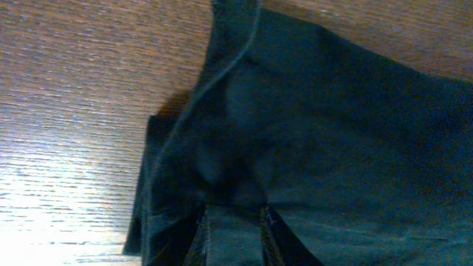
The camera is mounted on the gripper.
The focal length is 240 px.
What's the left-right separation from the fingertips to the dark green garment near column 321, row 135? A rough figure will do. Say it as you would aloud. four centimetres right
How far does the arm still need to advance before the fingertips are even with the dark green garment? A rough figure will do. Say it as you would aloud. three centimetres
